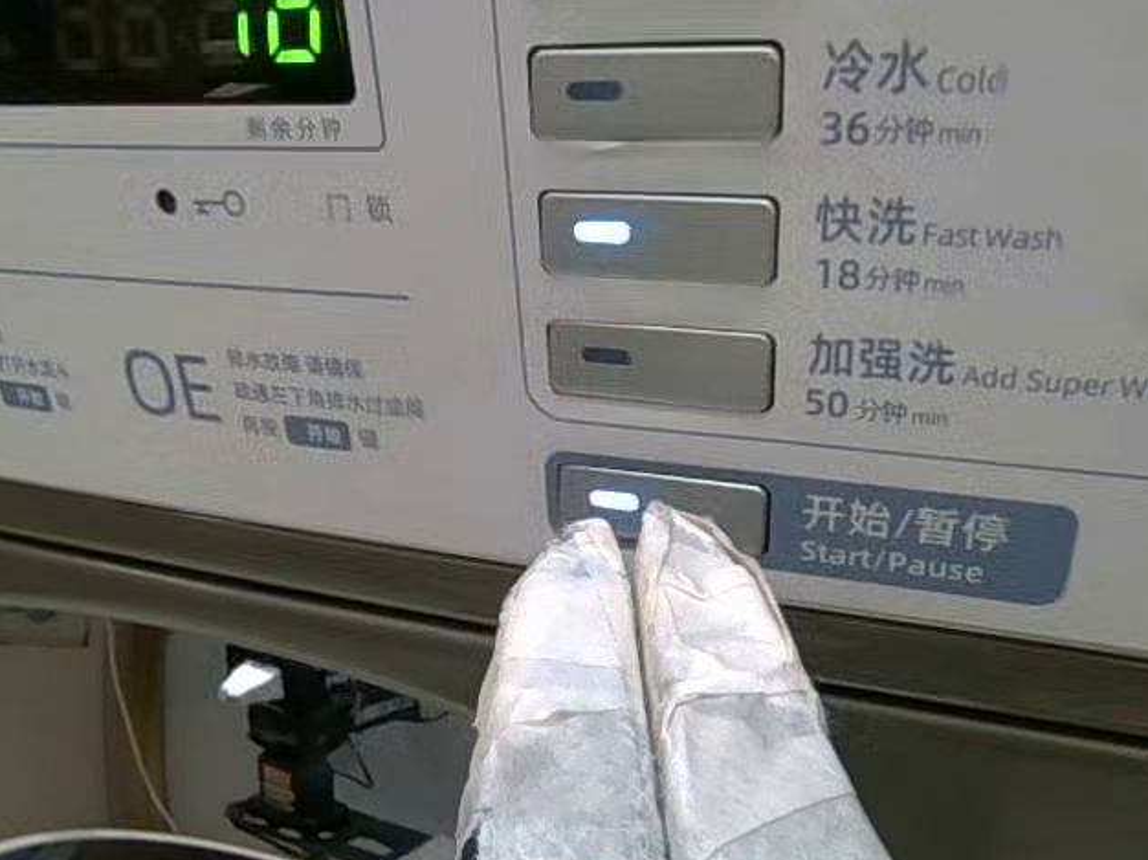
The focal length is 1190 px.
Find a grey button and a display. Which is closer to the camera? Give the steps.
Grey button: at (644, 235), depth: about 14.5 cm
Display: at (65, 21), depth: about 16.5 cm
Compare the depths: 14.5 < 16.5
Answer: grey button
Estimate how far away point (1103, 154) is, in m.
0.121
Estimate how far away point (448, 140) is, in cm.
14.9
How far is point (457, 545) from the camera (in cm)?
18.4
